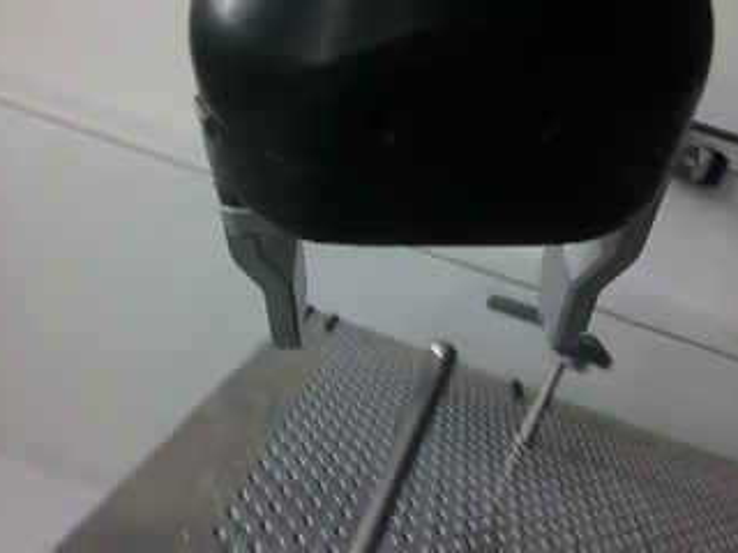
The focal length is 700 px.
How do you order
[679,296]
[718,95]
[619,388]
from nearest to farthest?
[619,388], [718,95], [679,296]

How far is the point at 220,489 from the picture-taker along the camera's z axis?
0.403m

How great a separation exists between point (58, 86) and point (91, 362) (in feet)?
1.970

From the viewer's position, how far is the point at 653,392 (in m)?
1.195

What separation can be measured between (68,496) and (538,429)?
105.9cm

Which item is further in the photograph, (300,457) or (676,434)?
(676,434)

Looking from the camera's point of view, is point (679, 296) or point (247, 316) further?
point (679, 296)

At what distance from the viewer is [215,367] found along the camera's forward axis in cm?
131.1

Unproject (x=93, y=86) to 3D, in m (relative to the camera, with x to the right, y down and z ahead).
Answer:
(-0.577, -0.398, 1.493)

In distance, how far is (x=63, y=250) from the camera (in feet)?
4.277

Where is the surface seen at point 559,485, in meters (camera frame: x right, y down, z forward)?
(0.153, 0.167, 0.557)

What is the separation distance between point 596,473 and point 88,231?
1.017 meters

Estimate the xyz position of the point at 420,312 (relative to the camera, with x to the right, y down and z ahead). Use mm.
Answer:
(91, 63, 1222)

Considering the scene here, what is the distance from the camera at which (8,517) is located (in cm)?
125.5

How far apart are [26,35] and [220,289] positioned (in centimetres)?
72.4

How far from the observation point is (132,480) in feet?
1.269

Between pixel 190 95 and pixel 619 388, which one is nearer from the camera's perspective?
pixel 619 388

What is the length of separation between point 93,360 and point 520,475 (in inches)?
40.46

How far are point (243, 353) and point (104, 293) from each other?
28.1 cm

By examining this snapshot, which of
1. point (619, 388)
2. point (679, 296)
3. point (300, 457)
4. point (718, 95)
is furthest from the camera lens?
point (679, 296)

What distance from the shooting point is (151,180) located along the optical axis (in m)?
1.247

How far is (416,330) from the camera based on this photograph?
1.232 meters

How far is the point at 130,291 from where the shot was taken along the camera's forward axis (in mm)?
1302
